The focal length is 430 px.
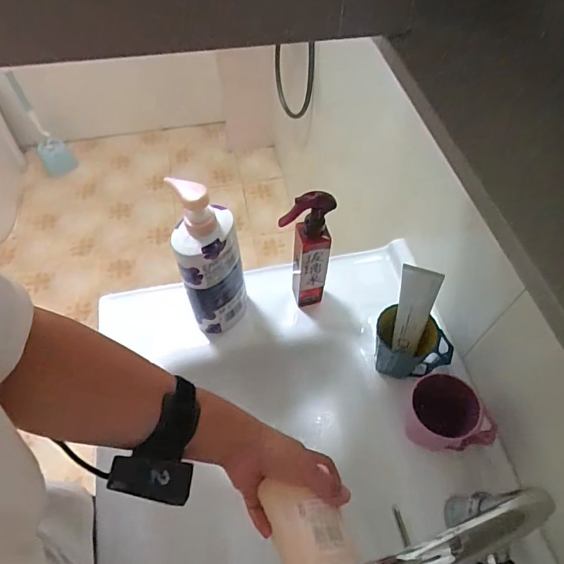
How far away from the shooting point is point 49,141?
192.1 cm

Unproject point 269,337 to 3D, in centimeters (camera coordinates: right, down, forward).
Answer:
(-2.0, 8.7, 67.7)

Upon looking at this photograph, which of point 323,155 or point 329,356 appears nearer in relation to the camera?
point 329,356

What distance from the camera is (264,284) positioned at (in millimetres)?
690

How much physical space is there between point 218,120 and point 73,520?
5.557ft

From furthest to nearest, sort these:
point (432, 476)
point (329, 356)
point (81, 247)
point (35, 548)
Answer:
point (81, 247) > point (329, 356) > point (432, 476) > point (35, 548)

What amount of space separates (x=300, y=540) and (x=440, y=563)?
0.16m

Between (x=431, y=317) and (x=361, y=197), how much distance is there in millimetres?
1591

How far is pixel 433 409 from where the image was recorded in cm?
49.1

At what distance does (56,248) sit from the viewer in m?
1.76

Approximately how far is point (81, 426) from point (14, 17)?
1.052 ft

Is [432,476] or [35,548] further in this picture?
[432,476]

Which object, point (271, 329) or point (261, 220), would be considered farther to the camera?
point (261, 220)

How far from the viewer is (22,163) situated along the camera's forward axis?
6.356 ft

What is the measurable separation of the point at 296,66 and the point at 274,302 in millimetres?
697

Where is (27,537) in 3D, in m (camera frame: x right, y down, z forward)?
(-0.170, 0.171, 0.287)

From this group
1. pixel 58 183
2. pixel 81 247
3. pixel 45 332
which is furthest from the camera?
pixel 58 183

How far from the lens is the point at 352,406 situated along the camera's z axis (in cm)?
62.5

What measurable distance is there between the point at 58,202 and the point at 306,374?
1.62 m

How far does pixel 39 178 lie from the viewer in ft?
6.29

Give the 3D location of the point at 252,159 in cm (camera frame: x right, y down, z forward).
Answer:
(-13.0, -53.7, 188.5)

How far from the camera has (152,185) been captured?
1812 millimetres

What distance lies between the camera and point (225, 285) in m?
0.56
